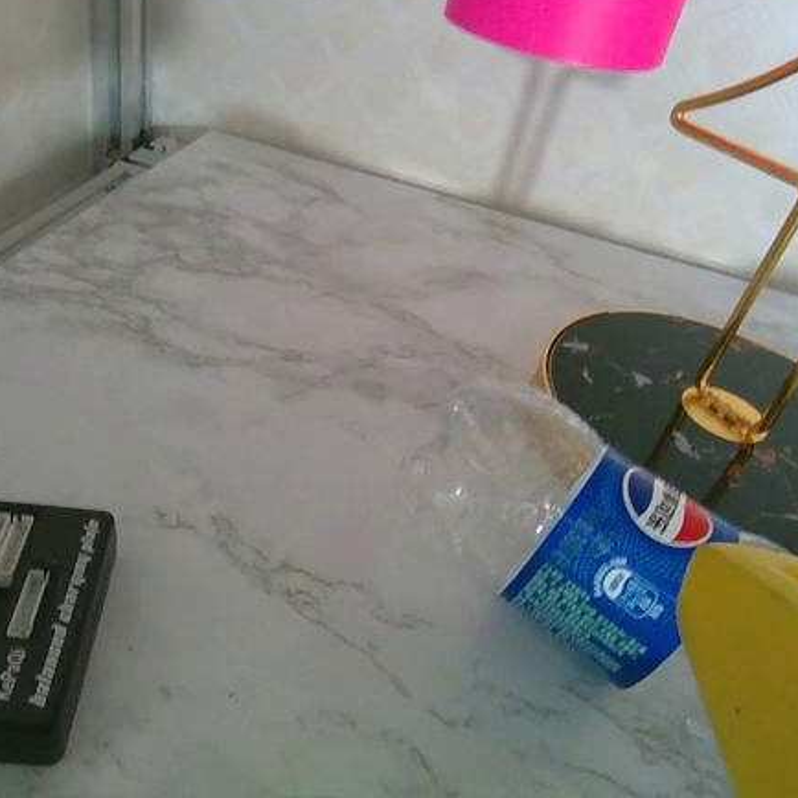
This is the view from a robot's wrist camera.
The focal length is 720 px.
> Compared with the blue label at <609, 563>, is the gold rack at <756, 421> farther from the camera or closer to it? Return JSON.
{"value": "farther"}
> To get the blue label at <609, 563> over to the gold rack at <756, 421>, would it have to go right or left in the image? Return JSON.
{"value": "right"}
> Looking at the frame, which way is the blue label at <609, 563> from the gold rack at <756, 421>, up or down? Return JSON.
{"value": "down"}
